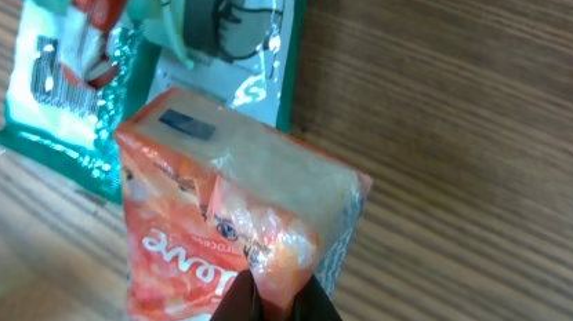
distance camera to the spot at x=101, y=102: 191 millimeters
camera range to the spot at x=454, y=237: 172 millimeters
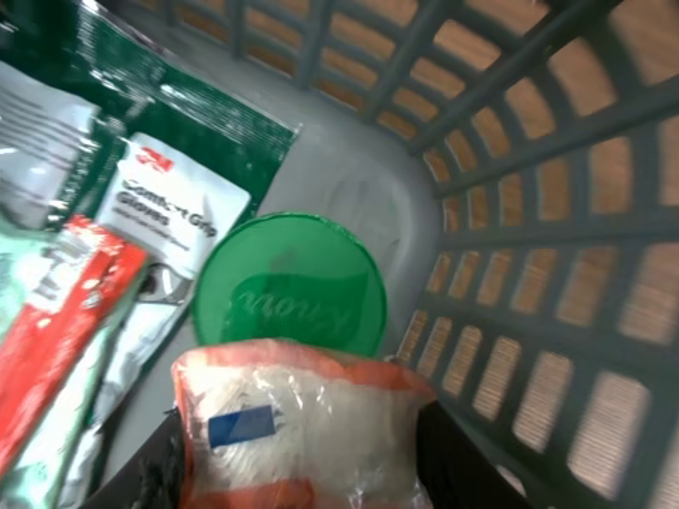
distance camera to the spot at x=285, y=368: 85 millimeters
camera range to the spot at x=582, y=221: 144 millimeters
